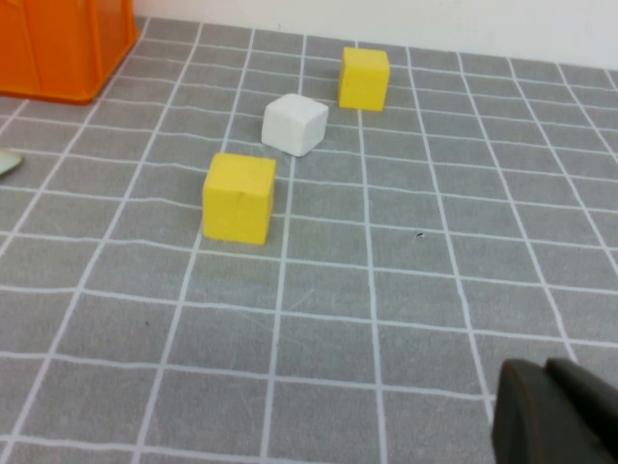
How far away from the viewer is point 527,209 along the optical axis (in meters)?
0.392

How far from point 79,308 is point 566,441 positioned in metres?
0.247

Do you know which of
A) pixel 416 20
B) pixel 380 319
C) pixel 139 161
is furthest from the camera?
pixel 416 20

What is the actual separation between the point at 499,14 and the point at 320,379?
0.448 meters

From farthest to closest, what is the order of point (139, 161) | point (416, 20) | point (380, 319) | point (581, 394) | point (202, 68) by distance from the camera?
point (416, 20), point (202, 68), point (139, 161), point (380, 319), point (581, 394)

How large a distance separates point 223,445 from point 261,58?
0.377 metres

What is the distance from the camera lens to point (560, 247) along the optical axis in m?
0.364

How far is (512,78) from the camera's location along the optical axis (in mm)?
551

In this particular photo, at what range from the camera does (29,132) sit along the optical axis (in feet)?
1.290

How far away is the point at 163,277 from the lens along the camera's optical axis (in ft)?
1.003

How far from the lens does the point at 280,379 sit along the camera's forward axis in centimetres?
26.6

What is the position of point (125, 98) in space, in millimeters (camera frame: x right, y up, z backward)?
(-137, 111, -443)

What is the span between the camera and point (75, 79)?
0.419 metres

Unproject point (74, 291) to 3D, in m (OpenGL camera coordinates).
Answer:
(-0.115, -0.023, -0.292)

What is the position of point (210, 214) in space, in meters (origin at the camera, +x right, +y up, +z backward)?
(-0.053, 0.017, -0.322)

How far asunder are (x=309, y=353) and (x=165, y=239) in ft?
0.358

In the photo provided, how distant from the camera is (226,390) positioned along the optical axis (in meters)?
0.259

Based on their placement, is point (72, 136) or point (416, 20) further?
point (416, 20)

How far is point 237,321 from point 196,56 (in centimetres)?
30.7

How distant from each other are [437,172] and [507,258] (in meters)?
0.091

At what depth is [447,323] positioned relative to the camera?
305 millimetres

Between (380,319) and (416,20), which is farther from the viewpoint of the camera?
(416,20)

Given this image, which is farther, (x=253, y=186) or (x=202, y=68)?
(x=202, y=68)
